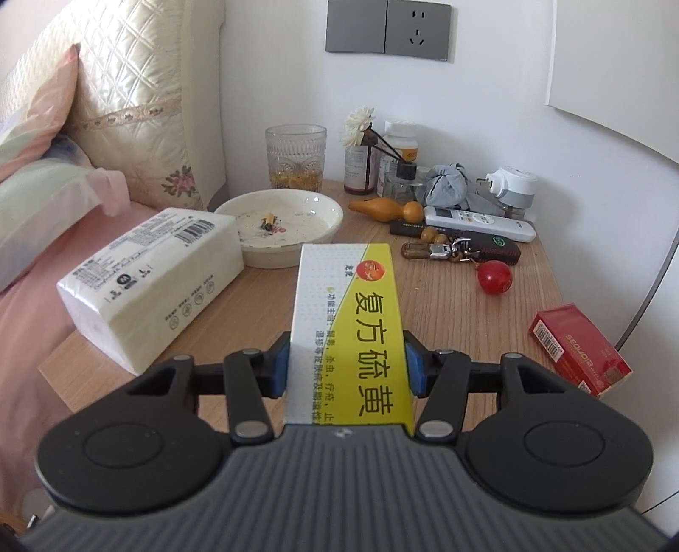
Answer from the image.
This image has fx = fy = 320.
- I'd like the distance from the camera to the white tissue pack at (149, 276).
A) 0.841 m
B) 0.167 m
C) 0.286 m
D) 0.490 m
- B) 0.167 m
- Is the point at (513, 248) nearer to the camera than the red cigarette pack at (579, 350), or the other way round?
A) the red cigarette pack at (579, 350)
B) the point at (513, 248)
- A) the red cigarette pack at (579, 350)
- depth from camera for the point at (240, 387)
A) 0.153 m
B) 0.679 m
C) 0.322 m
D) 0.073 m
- D) 0.073 m
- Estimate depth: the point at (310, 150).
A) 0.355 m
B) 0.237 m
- A) 0.355 m
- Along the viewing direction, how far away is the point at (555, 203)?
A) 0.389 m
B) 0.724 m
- A) 0.389 m
